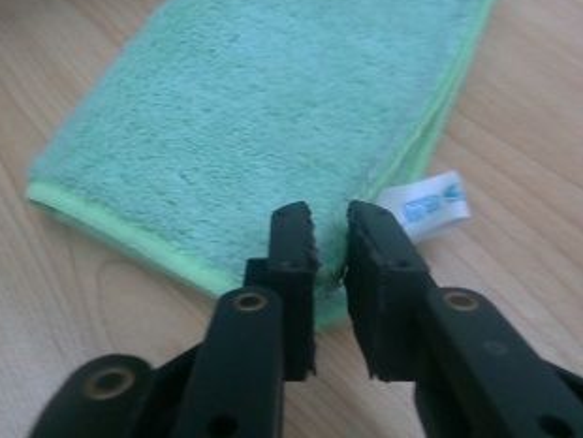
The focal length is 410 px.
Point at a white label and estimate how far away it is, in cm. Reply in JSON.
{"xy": [427, 205], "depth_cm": 10.2}
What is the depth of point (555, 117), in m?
0.152
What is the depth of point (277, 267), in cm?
7.5
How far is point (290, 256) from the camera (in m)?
0.078
